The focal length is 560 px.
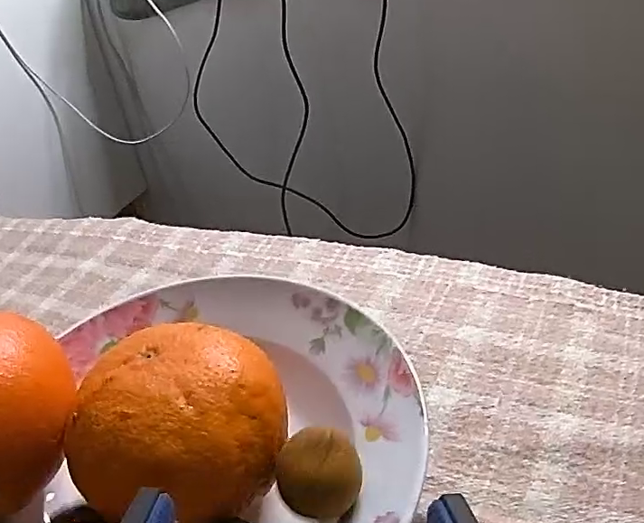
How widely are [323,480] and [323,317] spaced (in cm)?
8.3

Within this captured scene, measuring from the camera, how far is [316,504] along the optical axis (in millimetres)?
142

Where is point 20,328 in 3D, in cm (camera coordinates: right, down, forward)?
(-10.1, 1.9, 16.6)

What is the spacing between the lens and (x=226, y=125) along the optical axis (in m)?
0.62

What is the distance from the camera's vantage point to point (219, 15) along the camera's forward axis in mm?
545

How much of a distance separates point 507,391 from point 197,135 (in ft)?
1.76

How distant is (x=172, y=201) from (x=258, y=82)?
242mm

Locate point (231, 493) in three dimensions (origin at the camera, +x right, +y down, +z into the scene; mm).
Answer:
(-25, 63, 142)

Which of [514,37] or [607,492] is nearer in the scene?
[607,492]

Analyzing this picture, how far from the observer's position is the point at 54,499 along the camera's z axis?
180 millimetres

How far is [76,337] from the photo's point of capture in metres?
0.23

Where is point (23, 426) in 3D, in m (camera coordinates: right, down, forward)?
(-0.090, 0.047, 0.145)

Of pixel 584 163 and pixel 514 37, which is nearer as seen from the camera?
pixel 514 37

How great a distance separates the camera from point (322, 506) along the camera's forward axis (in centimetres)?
14.2

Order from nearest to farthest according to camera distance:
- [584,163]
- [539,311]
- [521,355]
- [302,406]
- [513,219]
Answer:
[302,406] < [521,355] < [539,311] < [584,163] < [513,219]

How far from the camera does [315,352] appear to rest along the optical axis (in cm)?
21.1

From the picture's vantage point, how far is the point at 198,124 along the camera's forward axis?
25.22 inches

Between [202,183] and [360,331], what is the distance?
1.725 feet

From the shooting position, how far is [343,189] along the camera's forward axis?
613mm

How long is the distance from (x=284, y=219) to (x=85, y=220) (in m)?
0.27

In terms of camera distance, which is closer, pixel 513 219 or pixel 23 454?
pixel 23 454

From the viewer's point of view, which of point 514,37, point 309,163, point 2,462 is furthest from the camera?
point 309,163

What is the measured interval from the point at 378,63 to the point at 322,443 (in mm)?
442
